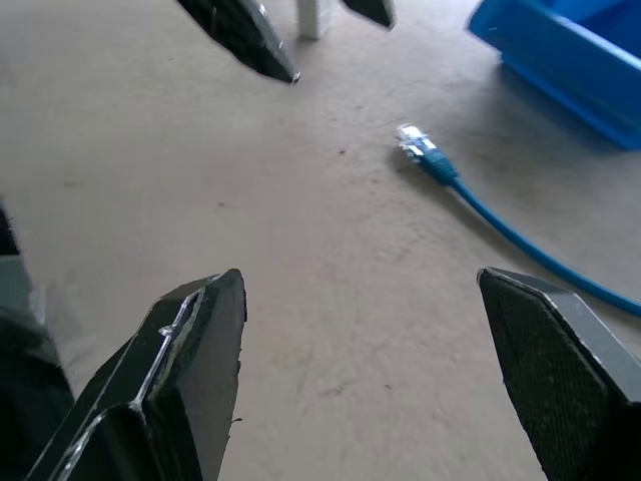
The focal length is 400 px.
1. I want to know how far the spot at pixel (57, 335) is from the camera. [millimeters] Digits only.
175
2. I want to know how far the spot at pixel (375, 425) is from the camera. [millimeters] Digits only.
151
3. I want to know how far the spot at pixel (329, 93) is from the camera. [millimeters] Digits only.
245
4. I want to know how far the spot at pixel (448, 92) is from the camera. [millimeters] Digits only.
242
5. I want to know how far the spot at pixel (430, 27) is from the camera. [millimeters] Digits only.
272
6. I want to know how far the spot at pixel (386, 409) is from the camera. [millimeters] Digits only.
153
